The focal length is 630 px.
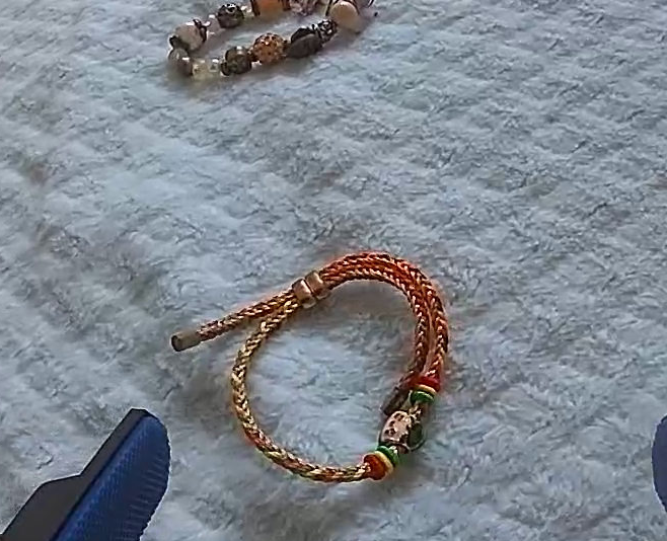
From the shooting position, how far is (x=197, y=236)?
17.5cm

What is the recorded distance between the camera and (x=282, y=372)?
14.7 centimetres

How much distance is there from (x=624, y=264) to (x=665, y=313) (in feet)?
0.054

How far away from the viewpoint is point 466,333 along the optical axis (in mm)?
143

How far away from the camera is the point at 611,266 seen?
143mm

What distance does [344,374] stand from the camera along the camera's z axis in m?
0.144

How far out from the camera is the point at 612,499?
11.5cm

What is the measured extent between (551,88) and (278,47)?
94mm

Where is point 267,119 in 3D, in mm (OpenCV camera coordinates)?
(-22, -48, 195)

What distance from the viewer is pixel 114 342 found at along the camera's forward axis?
0.163 metres

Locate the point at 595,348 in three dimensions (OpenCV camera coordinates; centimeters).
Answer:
(6.0, 1.8, 13.4)

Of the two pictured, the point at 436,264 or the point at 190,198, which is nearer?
the point at 436,264

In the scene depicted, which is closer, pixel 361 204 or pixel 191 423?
pixel 191 423

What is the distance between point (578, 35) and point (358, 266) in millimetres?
110

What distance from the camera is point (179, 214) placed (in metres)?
0.181

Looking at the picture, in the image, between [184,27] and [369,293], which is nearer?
[369,293]
